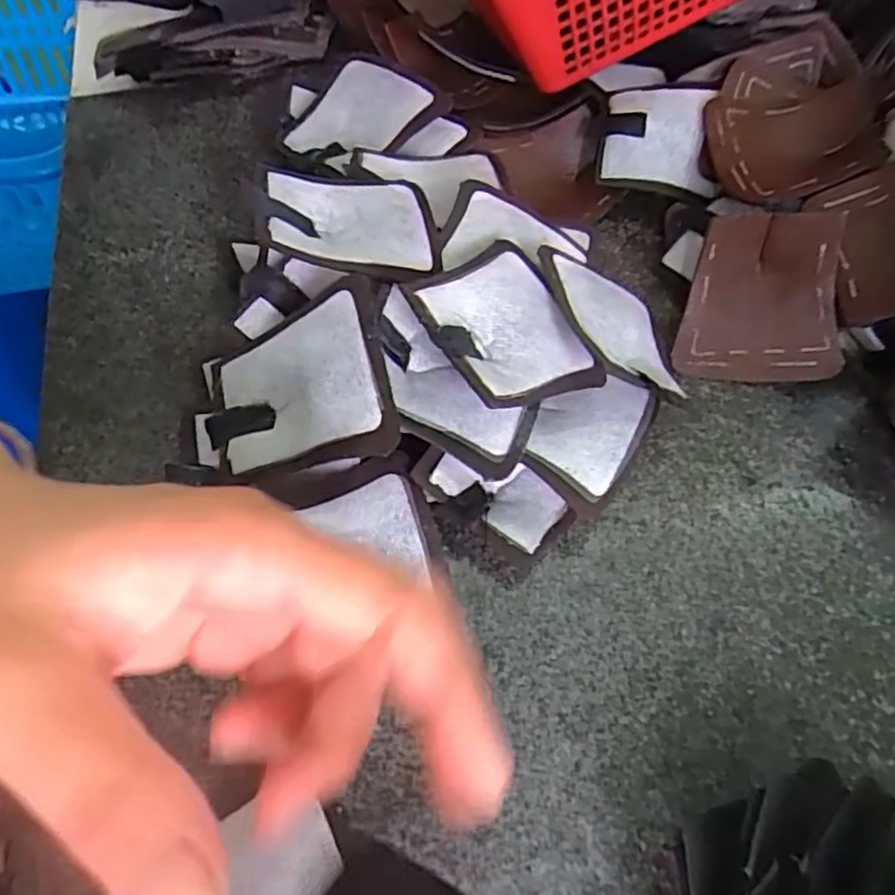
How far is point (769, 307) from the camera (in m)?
0.313
